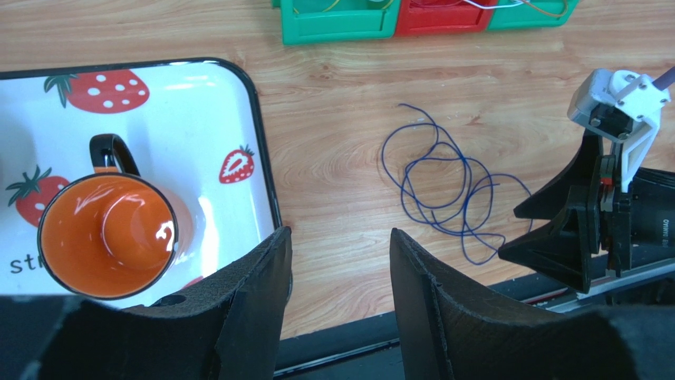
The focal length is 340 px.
(1) From the spot where the gripper fingertips meet, where is the orange mug? I want three numbers in mm, along the camera axes x forward, y left, z up.
Solution: [157, 203, -7]
